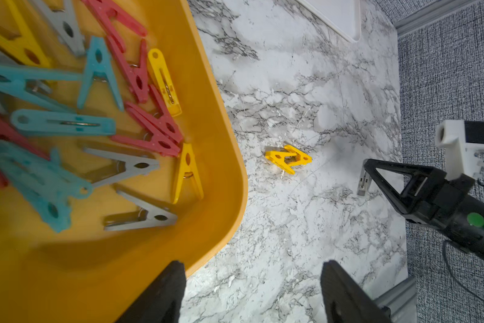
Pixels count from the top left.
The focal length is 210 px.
Measured against the claw, the grey clothespin near (x=60, y=19) lies left.
Measured against the claw, the teal clothespin near (x=97, y=68) lies left.
Pointing the TCP at the teal clothespin near (x=97, y=68) means moving it in the image up.
